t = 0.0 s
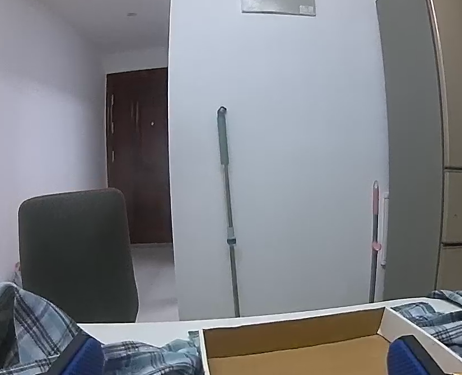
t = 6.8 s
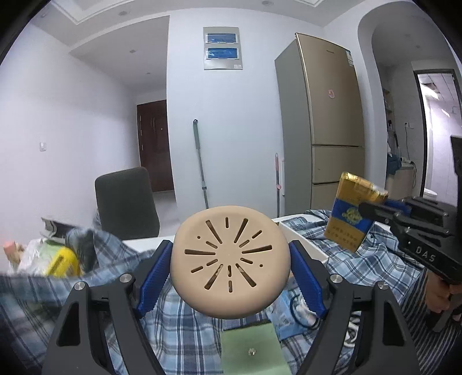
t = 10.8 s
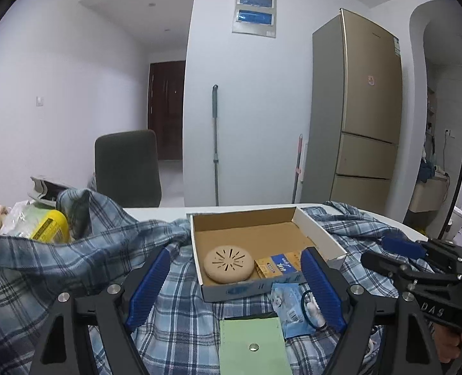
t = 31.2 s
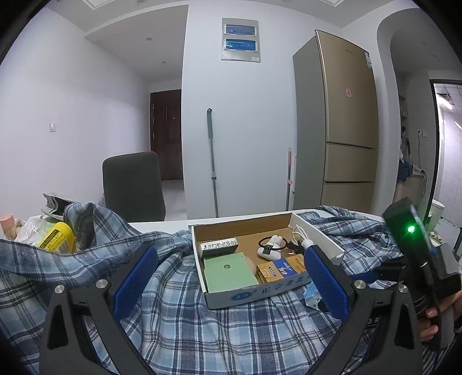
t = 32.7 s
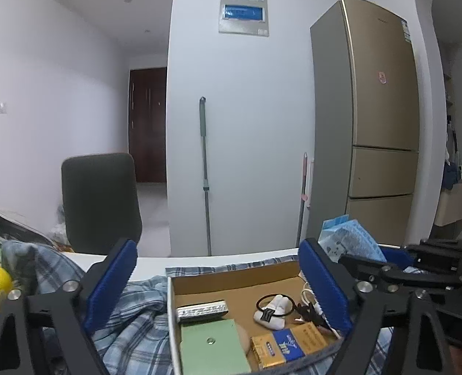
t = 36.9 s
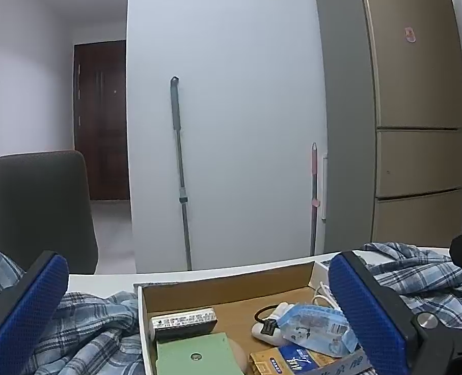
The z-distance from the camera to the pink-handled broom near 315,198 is 1.19 metres.
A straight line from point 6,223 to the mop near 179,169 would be 0.79 metres long.
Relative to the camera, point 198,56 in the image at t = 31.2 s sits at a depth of 1.13 metres.
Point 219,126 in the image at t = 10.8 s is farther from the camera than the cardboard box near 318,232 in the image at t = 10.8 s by 1.02 metres.
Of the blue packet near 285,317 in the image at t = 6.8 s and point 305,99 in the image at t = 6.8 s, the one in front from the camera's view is the blue packet near 285,317 in the image at t = 6.8 s.
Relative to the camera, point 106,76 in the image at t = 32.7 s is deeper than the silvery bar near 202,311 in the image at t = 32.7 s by 2.35 metres.
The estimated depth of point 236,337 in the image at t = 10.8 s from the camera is 0.16 metres.
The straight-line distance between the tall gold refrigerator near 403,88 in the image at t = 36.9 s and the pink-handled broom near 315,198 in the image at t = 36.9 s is 0.54 metres.
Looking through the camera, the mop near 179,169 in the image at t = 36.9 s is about 1.42 metres away.
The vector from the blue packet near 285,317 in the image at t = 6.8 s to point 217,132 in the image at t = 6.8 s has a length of 1.37 metres.
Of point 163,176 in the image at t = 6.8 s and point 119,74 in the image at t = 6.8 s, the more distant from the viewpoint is point 163,176 in the image at t = 6.8 s.
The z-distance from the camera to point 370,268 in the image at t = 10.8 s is 0.14 metres.
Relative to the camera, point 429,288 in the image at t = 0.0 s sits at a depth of 1.03 metres.
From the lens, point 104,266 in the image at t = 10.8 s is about 0.23 metres away.
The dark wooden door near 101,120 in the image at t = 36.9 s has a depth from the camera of 3.75 metres.
